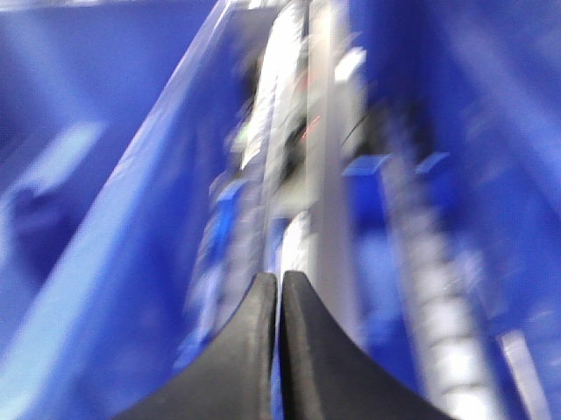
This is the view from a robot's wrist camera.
How much distance separates the camera from the surface at column 471, row 122?
A) 46.7 inches
B) 14.8 inches
C) 26.3 inches
B)
the surface at column 87, row 358 vs the surface at column 16, row 95, which is further away
A) the surface at column 16, row 95
B) the surface at column 87, row 358
A)
which one is more distant the surface at column 501, row 230 or the surface at column 94, row 213
A) the surface at column 501, row 230
B) the surface at column 94, row 213
A)
From where this photo was taken, how far away is the surface at column 216, row 19?
A) 3.6 inches
B) 15.9 inches
C) 7.5 inches
B)
How far are the surface at column 501, row 230 and the surface at column 16, row 95 from each other?
A) 33.1 inches
B) 11.1 inches
C) 23.0 inches
D) 15.9 inches
C)
